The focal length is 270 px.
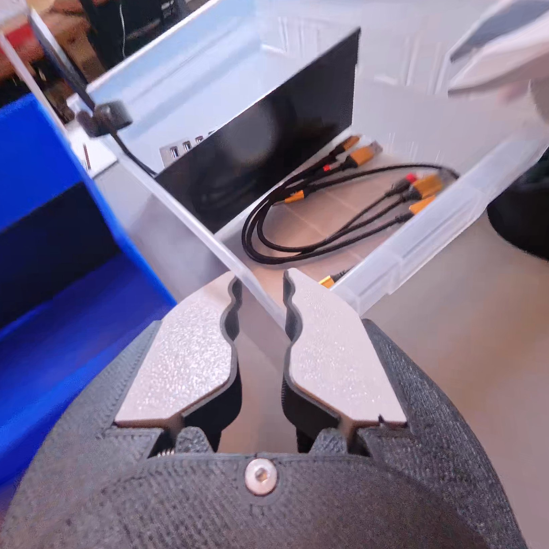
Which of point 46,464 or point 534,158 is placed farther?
point 534,158

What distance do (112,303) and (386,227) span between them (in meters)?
0.242

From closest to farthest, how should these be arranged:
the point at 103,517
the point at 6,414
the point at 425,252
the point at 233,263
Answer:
the point at 103,517, the point at 233,263, the point at 425,252, the point at 6,414

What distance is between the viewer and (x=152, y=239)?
10.83 inches

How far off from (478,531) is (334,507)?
25 mm

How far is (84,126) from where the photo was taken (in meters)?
0.178

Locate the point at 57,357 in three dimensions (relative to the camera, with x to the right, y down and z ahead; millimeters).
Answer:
(-183, 70, 215)

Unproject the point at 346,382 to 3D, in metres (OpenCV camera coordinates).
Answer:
(0.019, 0.029, 0.071)

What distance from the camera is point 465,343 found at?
0.166 metres

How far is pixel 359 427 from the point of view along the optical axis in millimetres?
61

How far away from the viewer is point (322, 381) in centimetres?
7.1

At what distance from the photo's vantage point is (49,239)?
223mm

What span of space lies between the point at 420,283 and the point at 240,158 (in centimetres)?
16.3

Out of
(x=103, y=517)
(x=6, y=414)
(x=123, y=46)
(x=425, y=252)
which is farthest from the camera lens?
(x=123, y=46)

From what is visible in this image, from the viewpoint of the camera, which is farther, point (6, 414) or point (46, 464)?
point (6, 414)

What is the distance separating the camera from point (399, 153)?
0.257 metres

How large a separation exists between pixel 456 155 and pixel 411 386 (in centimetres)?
21.6

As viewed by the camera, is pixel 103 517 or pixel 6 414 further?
pixel 6 414

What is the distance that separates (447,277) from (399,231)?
0.240ft

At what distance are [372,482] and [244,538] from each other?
24mm

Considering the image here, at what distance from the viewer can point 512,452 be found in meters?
0.133

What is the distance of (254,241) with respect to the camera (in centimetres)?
24.4

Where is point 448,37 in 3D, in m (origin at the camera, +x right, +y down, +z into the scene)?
(0.108, -0.147, 0.185)
